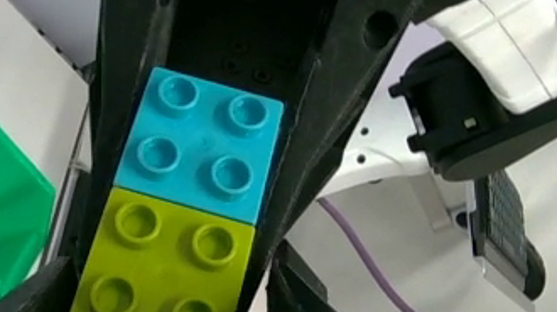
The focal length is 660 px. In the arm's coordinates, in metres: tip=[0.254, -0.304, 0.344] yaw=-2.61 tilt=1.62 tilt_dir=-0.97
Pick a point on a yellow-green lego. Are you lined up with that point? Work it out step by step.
Yellow-green lego: at (161, 280)
Spot straight below the gripper: (168, 271)
Gap right in the image ≈ -0.012 m
Gap up in the image ≈ -0.013 m
Image right, in the arm's axes = (cos(yaw), sin(yaw)) = (cos(-2.61), sin(-2.61)) = (-0.862, -0.507)
Image up, in the arm's axes = (-sin(yaw), cos(yaw)) = (0.507, -0.862)
Move = gap right * image right + gap up * image up = -0.012 * (-0.862, -0.507) + (-0.013) * (0.507, -0.862) = (0.004, 0.017) m
Goal = tip + move = (0.254, -0.304) + (0.004, 0.017) = (0.258, -0.287) m
Distance to move = sqrt(0.004^2 + 0.017^2) = 0.017 m
Lined up (within 0.02 m)? 0.017 < 0.02, so yes
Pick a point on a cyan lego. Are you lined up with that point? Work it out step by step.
Cyan lego: at (203, 137)
Spot straight below the gripper: (168, 271)
Gap right in the image ≈ -0.016 m, after correcting for the viewing angle (in raw pixels, the point is right of the landing spot)
Gap up in the image ≈ 0.016 m
Image right, in the arm's axes = (cos(yaw), sin(yaw)) = (cos(-2.61), sin(-2.61)) = (-0.862, -0.507)
Image up, in the arm's axes = (-sin(yaw), cos(yaw)) = (0.507, -0.862)
Move = gap right * image right + gap up * image up = -0.016 * (-0.862, -0.507) + 0.016 * (0.507, -0.862) = (0.022, -0.006) m
Goal = tip + move = (0.254, -0.304) + (0.022, -0.006) = (0.276, -0.310) m
Distance to move = sqrt(0.022^2 + (-0.006)^2) = 0.023 m
Lined up (within 0.02 m)? 0.023 >= 0.02, so no
